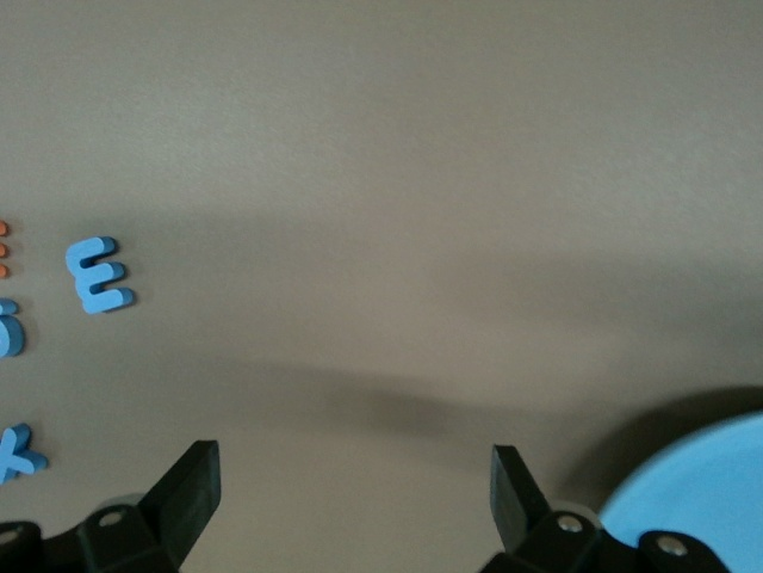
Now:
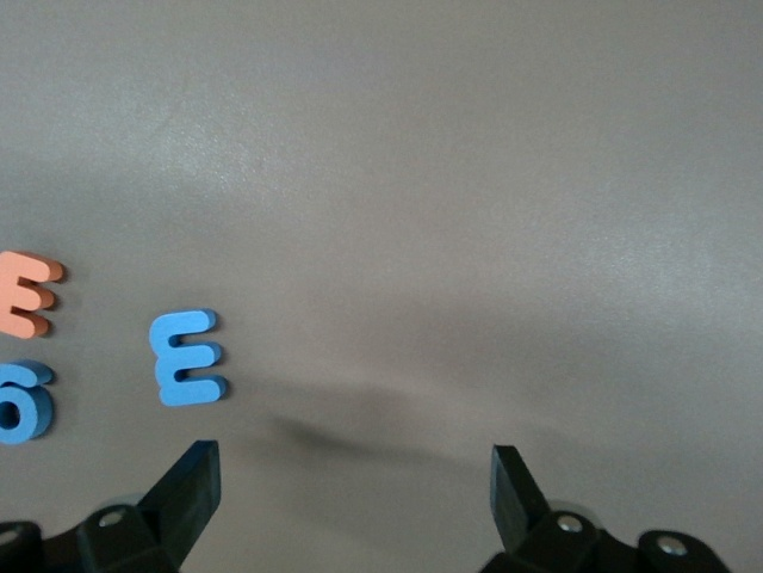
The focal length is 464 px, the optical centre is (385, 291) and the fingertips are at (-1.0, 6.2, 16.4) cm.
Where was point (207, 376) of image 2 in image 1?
[114, 287]
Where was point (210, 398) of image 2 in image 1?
[117, 303]
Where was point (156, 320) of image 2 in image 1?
[69, 249]
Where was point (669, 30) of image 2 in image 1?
out of view
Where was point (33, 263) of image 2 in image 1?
out of view
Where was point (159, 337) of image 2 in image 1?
[72, 262]
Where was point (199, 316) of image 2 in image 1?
[96, 242]
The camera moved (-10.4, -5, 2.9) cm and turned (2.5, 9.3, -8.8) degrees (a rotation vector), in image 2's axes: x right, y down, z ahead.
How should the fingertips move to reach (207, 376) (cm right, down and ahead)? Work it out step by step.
Match in image 1: (114, 287)
Lens distortion: small
With the camera's turn undone = (114, 287) rotated by (-2.5, -9.3, 8.8) degrees = (5, 255)
Parallax in x = 5 − 207 = -202 px
Pixels from centre = 5 − 385 = -380 px
Depth = (focal length × move right − pixels from centre × move ahead) / parallax = (464 × (-10.4) − (-380) × 2.9) / (-202) = (-4825.6 − (-1102)) / (-202) = -3723.6 / (-202) = 18.4 cm
Right of the camera = (x − centre x) × depth / focal length = (207 − 385) × 18.4 / 464 = -7.1 cm
Down from the camera = (y − centre y) × depth / focal length = (376 − 291) × 18.4 / 464 = 3.4 cm
Offset = (right, down, depth) − fingertips = (-7.1, 3.4, 18.4) − (-1.0, 6.2, 16.4) = (-6.1, -2.8, 2.0) cm
Is that point where the fingertips would close? no
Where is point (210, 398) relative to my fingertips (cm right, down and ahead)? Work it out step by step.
Match in image 1: (117, 303)
Lens distortion: small
With the camera's turn undone = (117, 303) rotated by (-2.5, -9.3, 8.8) degrees = (5, 274)
Parallax in x = 5 − 210 = -205 px
Pixels from centre = 5 − 385 = -380 px
Depth = (focal length × move right − pixels from centre × move ahead) / parallax = (464 × (-10.4) − (-380) × 2.9) / (-205) = (-4825.6 − (-1102)) / (-205) = -3723.6 / (-205) = 18.2 cm
Right of the camera = (x − centre x) × depth / focal length = (210 − 385) × 18.2 / 464 = -6.9 cm
Down from the camera = (y − centre y) × depth / focal length = (398 − 291) × 18.2 / 464 = 4.2 cm
Offset = (right, down, depth) − fingertips = (-6.9, 4.2, 18.2) − (-1.0, 6.2, 16.4) = (-5.9, -2.0, 1.8) cm
Is that point where the fingertips would close? no
